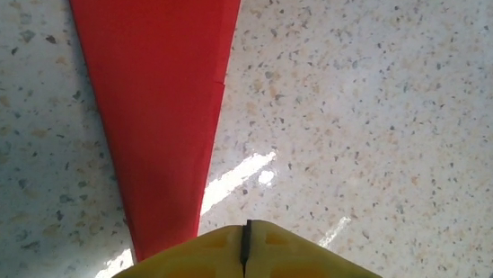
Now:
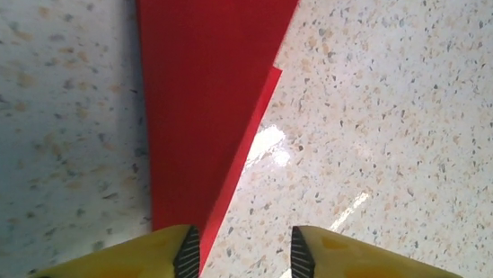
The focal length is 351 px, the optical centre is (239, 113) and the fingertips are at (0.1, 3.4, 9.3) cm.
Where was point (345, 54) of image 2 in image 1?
[294, 96]
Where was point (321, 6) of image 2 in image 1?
[267, 49]
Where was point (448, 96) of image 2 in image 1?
[405, 137]
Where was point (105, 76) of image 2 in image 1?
[29, 120]
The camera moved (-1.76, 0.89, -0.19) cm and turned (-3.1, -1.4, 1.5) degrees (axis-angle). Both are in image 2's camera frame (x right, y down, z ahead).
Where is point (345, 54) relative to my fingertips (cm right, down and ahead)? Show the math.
Match in image 1: (294, 96)
Lens distortion: small
With the camera's turn undone = (294, 96) rotated by (3.1, 1.4, -1.5) degrees = (302, 75)
Disparity in x = 302 - 345 = -43 px
Pixels from centre = 302 - 239 = 63 px
Depth = (focal length × move right - pixels from centre × move ahead) / disparity = (351 × (-1.76) - 63 × (-0.19)) / (-43) = (-617.76 - (-11.97)) / (-43) = -605.79 / (-43) = 14.1 cm
Right of the camera = (x - centre x) × depth / focal length = (345 - 239) × 14.1 / 351 = 4.3 cm
Down from the camera = (y - centre y) × depth / focal length = (54 - 113) × 14.1 / 351 = -2.4 cm
Offset = (right, down, depth) - fingertips = (4.3, -2.4, 14.1) - (0.1, 3.4, 9.3) = (4.2, -5.8, 4.8) cm
Between the fingers? no
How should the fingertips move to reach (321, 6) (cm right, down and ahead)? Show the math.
Match in image 1: (267, 49)
Lens distortion: small
With the camera's turn undone = (267, 49) rotated by (3.1, 1.4, -1.5) degrees = (274, 28)
Disparity in x = 274 - 321 = -47 px
Pixels from centre = 274 - 239 = 35 px
Depth = (focal length × move right - pixels from centre × move ahead) / disparity = (351 × (-1.76) - 35 × (-0.19)) / (-47) = (-617.76 - (-6.65)) / (-47) = -611.11 / (-47) = 13.0 cm
Right of the camera = (x - centre x) × depth / focal length = (321 - 239) × 13.0 / 351 = 3.0 cm
Down from the camera = (y - centre y) × depth / focal length = (6 - 113) × 13.0 / 351 = -4.0 cm
Offset = (right, down, depth) - fingertips = (3.0, -4.0, 13.0) - (0.1, 3.4, 9.3) = (2.9, -7.4, 3.7) cm
Between the fingers? no
